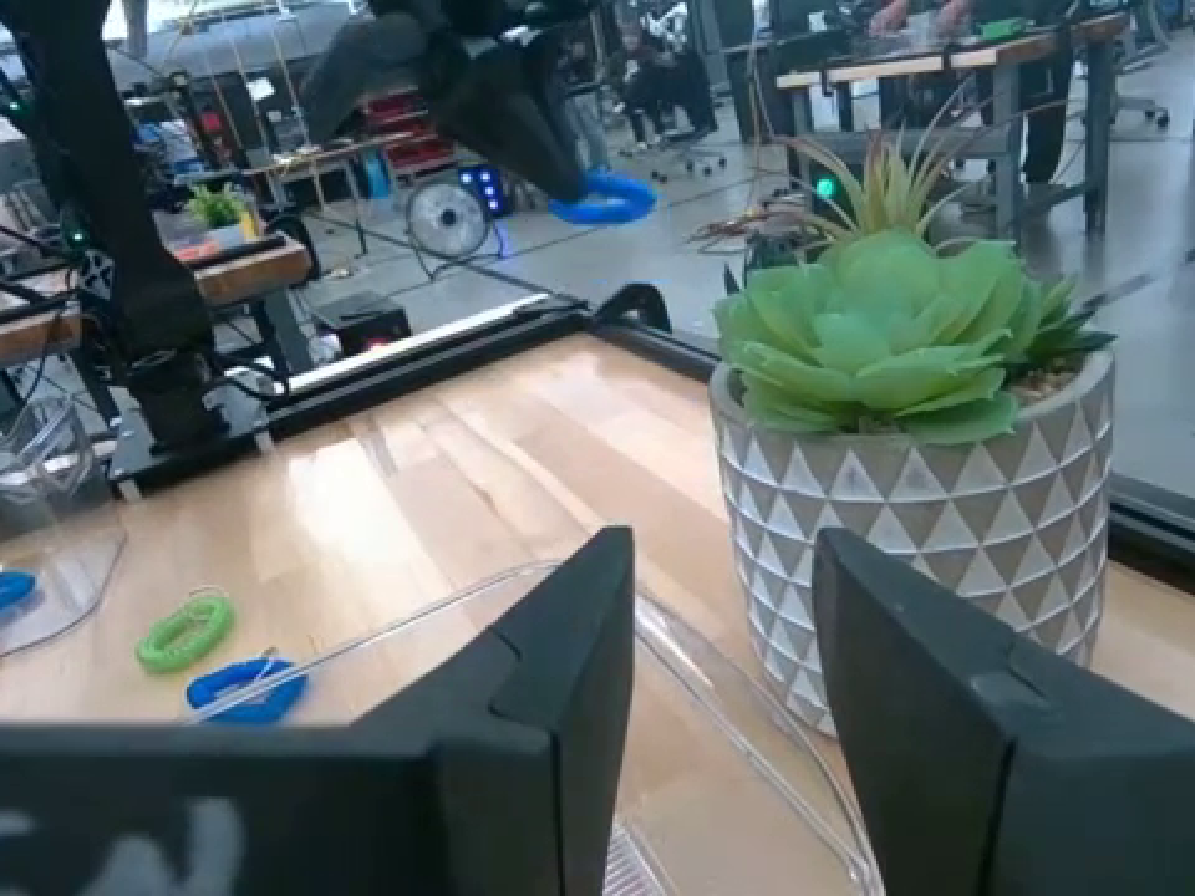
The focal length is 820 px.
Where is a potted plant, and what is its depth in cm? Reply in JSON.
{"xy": [909, 387], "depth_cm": 21.1}
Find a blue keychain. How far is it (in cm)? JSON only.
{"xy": [628, 197], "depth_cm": 39.7}
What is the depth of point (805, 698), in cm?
29.3
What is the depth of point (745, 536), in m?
0.281
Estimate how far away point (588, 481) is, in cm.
51.8
